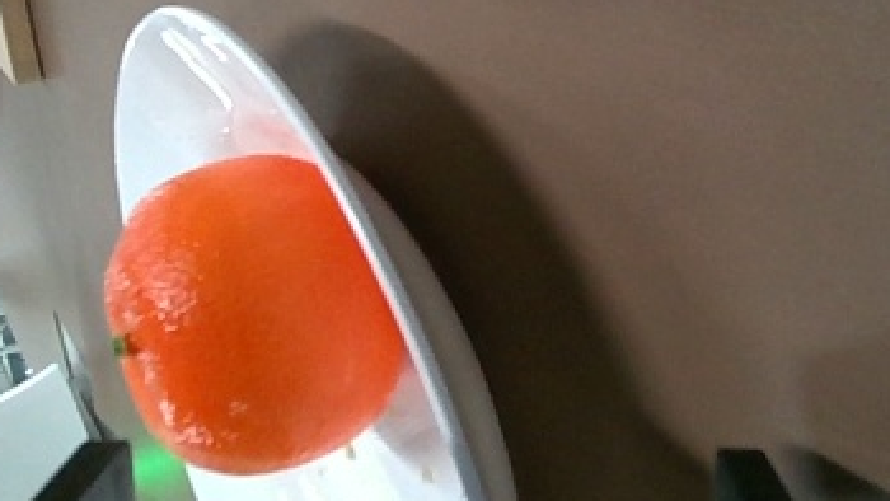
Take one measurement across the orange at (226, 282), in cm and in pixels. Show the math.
True size ~ 6.9 cm
Endpoints: (175, 180), (314, 457)
Apparent size = sqrt((314 - 175)**2 + (457 - 180)**2) = 310 px
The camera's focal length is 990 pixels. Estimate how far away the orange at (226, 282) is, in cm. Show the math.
Distance = focal length * true size / apparent size = 990 * 6.9 / 310 = 22.0 cm
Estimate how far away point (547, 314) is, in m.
0.19
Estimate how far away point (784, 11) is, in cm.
12.6
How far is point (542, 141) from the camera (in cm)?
17.7
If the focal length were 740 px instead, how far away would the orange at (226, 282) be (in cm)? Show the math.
Distance = focal length * true size / apparent size = 740 * 6.9 / 310 = 16.5 cm
